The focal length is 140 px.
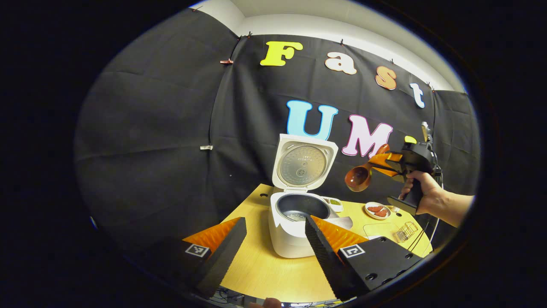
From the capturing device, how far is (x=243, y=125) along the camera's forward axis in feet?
2.89

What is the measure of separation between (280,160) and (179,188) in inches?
26.42

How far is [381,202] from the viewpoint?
735mm

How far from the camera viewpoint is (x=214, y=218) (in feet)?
3.30

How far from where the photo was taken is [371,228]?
47.0 centimetres

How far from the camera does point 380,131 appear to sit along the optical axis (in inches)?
27.49

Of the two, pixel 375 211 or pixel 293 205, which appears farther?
pixel 375 211

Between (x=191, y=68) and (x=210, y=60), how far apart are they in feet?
0.61

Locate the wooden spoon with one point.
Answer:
(363, 173)

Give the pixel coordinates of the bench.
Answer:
(265, 269)

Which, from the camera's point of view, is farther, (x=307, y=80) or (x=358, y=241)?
(x=307, y=80)

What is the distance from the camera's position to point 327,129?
0.80 meters

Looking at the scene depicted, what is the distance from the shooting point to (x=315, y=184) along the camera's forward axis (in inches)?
22.08

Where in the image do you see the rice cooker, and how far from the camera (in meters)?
[295, 214], 0.539 meters

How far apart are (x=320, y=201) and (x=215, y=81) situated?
40.50 inches

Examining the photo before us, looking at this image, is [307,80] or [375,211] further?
[307,80]

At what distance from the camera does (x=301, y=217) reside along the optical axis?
1.709 ft

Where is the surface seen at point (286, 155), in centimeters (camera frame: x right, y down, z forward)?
(4.5, -0.6, 48.9)

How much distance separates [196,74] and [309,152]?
824 mm

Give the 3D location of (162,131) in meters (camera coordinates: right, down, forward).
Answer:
(-0.580, -0.147, 0.519)
